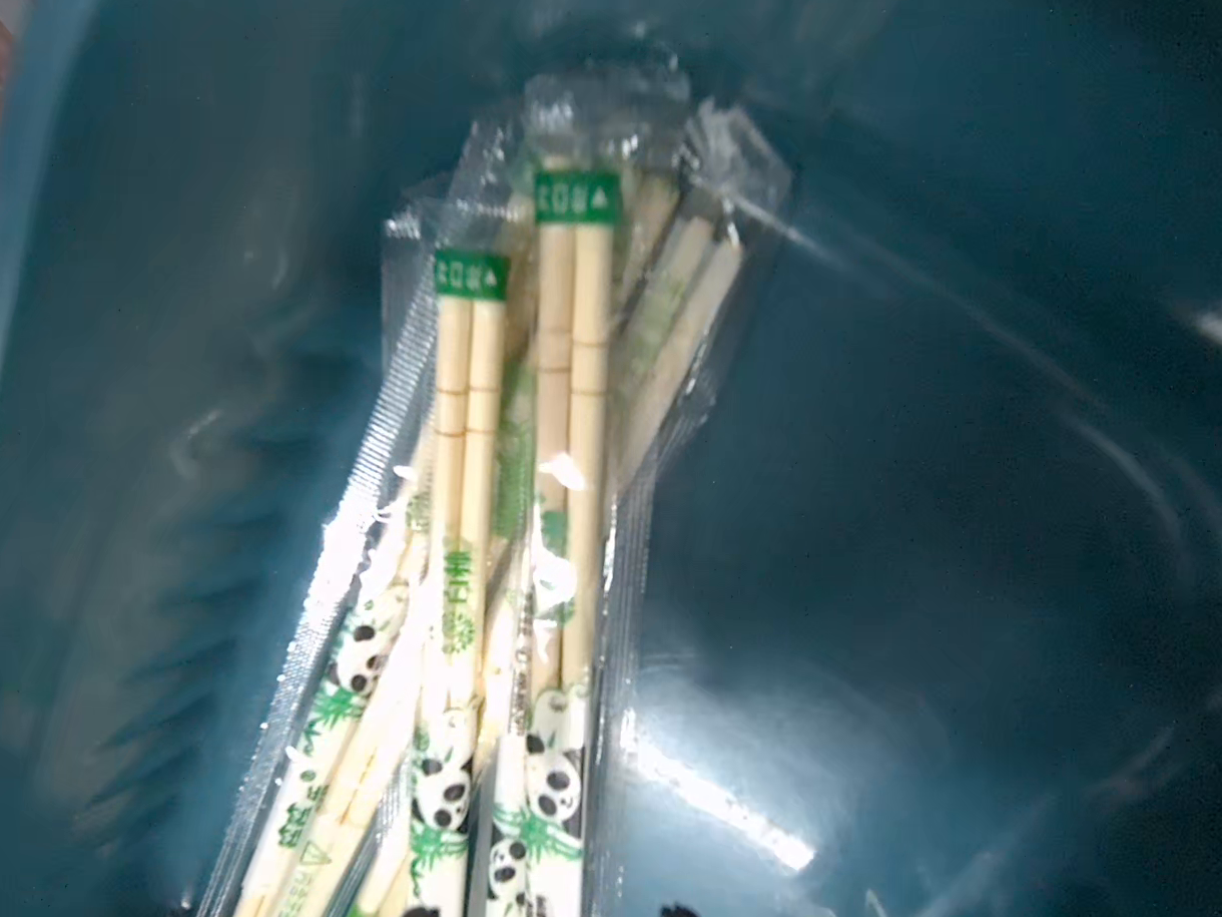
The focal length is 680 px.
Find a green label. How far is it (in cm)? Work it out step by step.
Location: (575, 197)
Edges: (534, 197), (619, 197)
Size in the image = 619 − 534 = 85 px
Physical size ≈ 1.2 cm
Depth = focal length × physical size ÷ size in the image = 680 × 1.2 ÷ 85 = 9.6 cm
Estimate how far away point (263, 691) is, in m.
0.142
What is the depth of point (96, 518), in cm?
9.0
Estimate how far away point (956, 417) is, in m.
0.098
